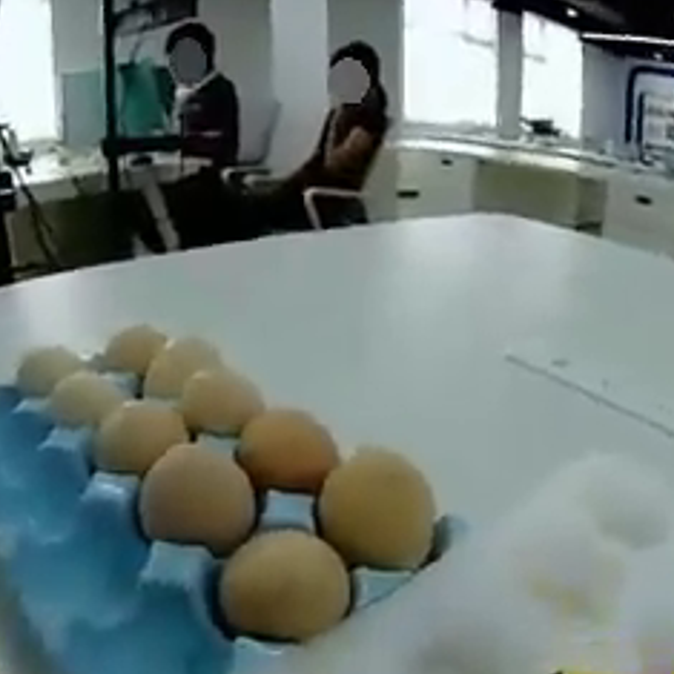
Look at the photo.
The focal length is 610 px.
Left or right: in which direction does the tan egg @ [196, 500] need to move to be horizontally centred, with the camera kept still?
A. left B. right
B
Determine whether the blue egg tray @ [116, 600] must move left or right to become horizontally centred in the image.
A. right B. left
A
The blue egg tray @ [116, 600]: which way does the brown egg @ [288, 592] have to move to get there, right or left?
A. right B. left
B
